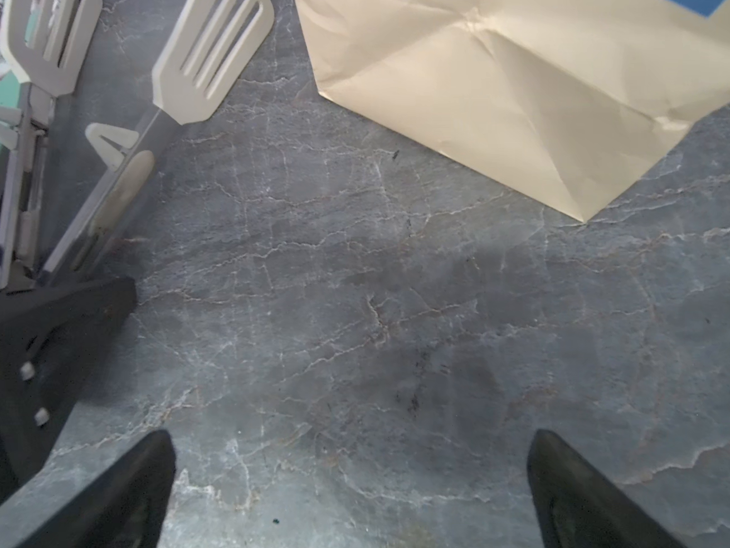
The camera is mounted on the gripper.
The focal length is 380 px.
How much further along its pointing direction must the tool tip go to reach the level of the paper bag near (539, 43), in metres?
approximately 0.067 m
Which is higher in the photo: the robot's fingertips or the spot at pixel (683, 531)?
the robot's fingertips
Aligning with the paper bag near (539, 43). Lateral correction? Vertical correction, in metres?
right: 0.060 m; up: 0.086 m
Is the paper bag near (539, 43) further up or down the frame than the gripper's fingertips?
up
